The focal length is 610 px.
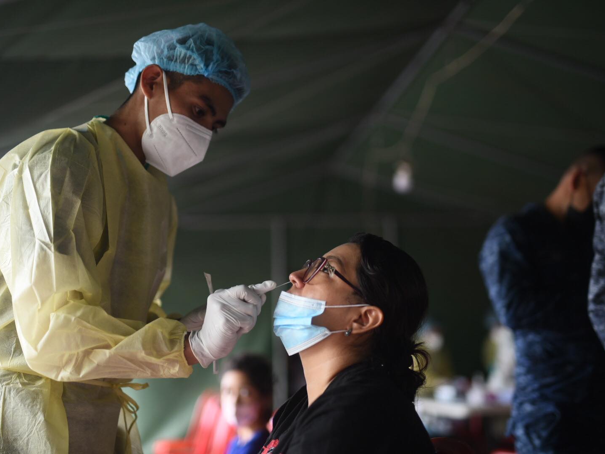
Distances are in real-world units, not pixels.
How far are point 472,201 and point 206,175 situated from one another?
3683 millimetres

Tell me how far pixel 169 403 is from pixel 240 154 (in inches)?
111

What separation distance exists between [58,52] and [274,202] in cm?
502

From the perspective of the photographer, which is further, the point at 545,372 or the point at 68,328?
the point at 545,372

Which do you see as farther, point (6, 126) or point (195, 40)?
point (6, 126)

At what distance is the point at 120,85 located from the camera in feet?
8.65

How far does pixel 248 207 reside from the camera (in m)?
7.36

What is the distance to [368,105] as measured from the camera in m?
5.27

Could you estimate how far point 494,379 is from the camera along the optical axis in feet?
20.3

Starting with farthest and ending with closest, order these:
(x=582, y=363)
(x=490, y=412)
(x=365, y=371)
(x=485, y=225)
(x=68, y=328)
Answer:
(x=485, y=225) > (x=490, y=412) > (x=582, y=363) > (x=365, y=371) > (x=68, y=328)

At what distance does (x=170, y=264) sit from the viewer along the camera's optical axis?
1.98 metres

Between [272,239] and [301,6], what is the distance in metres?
4.76

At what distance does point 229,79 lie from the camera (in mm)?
1764

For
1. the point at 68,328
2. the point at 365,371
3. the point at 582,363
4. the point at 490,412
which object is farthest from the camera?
the point at 490,412

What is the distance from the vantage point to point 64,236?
1300 millimetres

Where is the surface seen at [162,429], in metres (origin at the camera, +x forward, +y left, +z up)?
(6.23, 1.44, -2.08)

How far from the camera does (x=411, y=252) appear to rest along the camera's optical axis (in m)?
8.00

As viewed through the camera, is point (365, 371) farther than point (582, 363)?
No

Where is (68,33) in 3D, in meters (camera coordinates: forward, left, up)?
(2.35, 0.91, 0.75)

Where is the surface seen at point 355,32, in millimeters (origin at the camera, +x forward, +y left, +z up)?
(3440, -301, 1103)

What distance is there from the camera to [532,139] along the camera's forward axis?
17.4ft

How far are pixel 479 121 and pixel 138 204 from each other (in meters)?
4.14

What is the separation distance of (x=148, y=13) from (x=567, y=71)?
286cm
